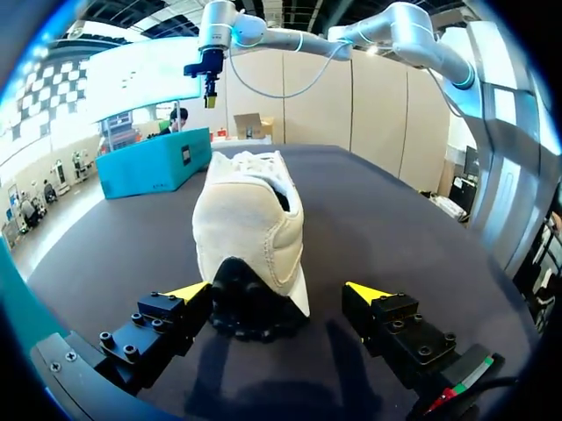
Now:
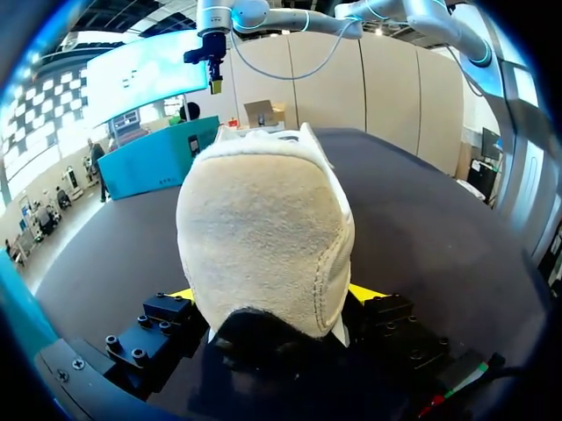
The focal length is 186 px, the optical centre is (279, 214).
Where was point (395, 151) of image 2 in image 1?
[372, 169]
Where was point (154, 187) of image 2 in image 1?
[147, 191]
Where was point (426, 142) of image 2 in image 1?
[409, 159]
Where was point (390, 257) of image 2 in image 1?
[351, 258]
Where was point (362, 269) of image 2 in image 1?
[326, 267]
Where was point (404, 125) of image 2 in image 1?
[388, 144]
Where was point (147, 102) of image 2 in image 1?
[142, 105]
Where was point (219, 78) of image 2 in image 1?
[214, 94]
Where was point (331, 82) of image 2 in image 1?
[320, 98]
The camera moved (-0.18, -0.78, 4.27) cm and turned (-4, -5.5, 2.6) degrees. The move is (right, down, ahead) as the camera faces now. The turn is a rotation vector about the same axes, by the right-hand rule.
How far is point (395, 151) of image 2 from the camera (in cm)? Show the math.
Same point in image 1: (372, 169)
Lens distortion: too large to triangulate
Estimated depth ≈ 47.5 cm
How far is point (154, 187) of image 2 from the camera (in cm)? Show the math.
Same point in image 1: (147, 191)
Lens distortion: too large to triangulate
Estimated depth ≈ 38.4 cm
